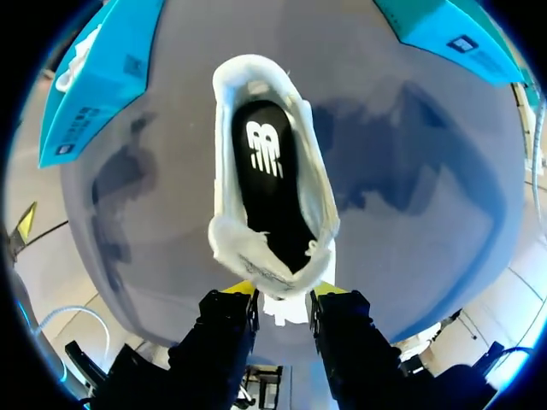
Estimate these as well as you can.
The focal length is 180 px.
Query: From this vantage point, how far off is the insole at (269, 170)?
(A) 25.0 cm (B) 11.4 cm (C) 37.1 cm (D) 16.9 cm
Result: (D)
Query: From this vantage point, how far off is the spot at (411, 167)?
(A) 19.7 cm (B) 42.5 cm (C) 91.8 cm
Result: (A)
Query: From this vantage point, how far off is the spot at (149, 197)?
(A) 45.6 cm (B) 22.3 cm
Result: (B)
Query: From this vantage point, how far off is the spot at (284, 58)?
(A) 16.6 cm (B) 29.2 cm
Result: (A)
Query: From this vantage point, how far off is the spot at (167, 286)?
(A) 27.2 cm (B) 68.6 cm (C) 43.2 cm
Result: (A)
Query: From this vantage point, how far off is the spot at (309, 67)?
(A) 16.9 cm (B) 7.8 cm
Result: (A)
